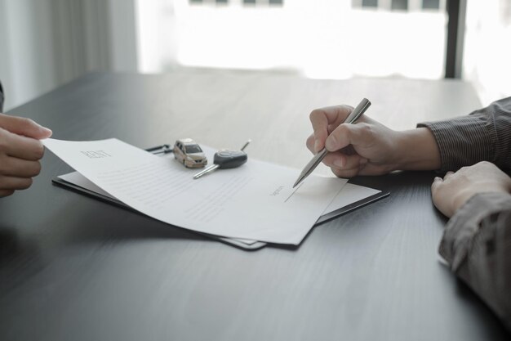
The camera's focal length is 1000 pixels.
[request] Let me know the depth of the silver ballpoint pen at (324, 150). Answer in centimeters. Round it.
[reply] Roughly 115 centimeters from the viewpoint.
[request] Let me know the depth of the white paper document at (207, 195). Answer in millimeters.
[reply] 1092 millimeters from the camera.
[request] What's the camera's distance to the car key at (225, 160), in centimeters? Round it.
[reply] It's 118 centimeters away.
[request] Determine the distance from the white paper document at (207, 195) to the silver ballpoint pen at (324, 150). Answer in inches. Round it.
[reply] The distance is about 6 inches.
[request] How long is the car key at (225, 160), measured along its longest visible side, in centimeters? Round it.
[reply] Around 8 centimeters long.
